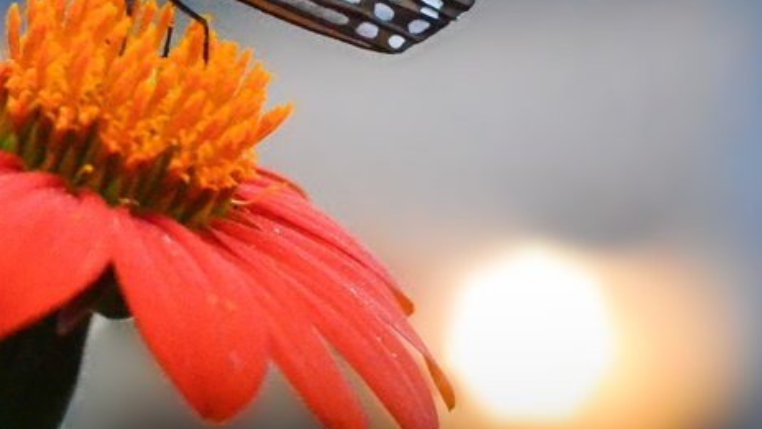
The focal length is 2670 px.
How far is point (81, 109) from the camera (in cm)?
22.2
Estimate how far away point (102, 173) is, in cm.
22.2
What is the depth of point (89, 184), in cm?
22.1
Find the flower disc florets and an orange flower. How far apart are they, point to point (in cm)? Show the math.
Flower disc florets: pixel (128, 104), depth ≈ 22.3 cm
Orange flower: pixel (86, 206), depth ≈ 21.5 cm
Offset across the image ≈ 0.9 cm
Depth offset = 22.3 − 21.5 = 0.8 cm
Straight-line distance = √(offset across the image² + depth offset²) = √(0.9² + 0.8²) = 1.2 cm
